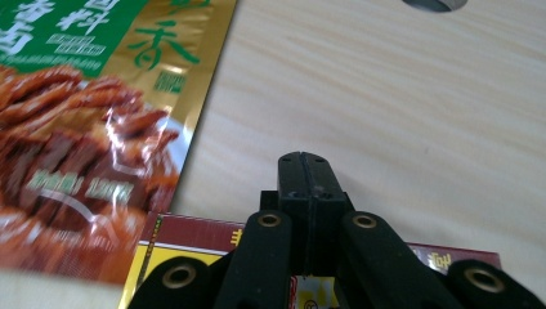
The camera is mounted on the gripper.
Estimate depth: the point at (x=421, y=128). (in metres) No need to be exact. 0.14 m
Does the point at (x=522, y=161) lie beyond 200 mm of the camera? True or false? false
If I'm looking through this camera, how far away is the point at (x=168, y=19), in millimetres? 176 mm
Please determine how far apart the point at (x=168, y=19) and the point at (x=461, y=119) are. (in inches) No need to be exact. 7 in
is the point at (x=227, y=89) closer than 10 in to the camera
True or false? true
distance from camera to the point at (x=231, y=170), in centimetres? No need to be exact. 13 cm
